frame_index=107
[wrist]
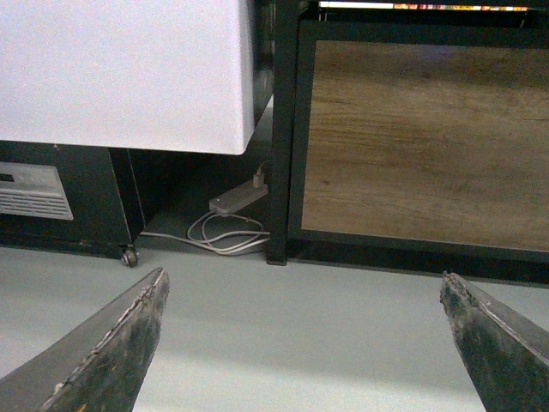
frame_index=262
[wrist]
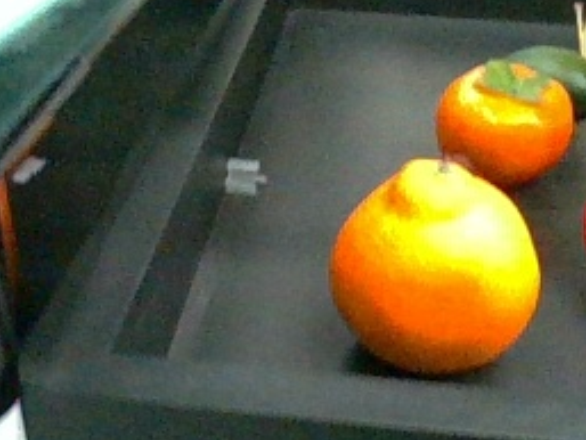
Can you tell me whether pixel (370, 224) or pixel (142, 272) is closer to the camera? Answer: Pixel (142, 272)
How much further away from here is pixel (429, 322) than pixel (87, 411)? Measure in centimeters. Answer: About 11.8 centimeters
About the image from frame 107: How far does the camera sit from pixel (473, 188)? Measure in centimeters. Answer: About 71.5 centimeters
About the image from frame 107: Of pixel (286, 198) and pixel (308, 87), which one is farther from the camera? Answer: Pixel (286, 198)
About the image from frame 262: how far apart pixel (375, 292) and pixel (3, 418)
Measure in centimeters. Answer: About 18.2 centimeters
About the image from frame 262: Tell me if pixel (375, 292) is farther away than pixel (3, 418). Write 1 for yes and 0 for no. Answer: 1
